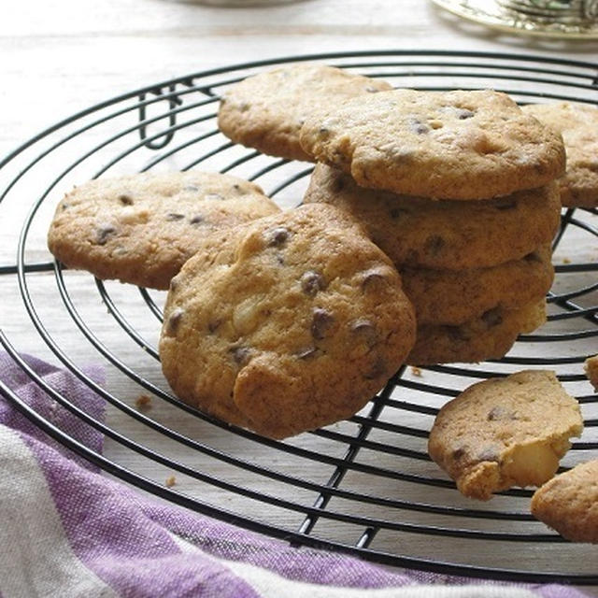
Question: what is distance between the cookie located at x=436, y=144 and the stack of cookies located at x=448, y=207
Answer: About 19 mm.

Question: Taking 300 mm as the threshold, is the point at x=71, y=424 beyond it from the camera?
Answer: Yes.

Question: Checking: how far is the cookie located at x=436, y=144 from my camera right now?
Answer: About 504 mm.

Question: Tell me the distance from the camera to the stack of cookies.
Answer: About 512 mm.

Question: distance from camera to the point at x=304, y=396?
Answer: About 481 mm.

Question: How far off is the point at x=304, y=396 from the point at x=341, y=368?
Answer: About 13 mm.

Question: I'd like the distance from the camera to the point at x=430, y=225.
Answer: About 507 mm.

